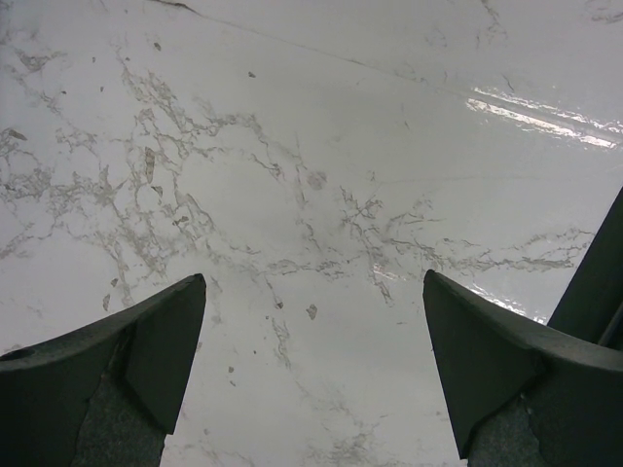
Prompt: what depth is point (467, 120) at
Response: 22.9 centimetres

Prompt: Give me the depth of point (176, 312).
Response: 11.9 centimetres

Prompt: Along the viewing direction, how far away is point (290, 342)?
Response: 28.3 centimetres

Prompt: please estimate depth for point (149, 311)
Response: 10.3 centimetres

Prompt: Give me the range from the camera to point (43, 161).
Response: 32.2 centimetres

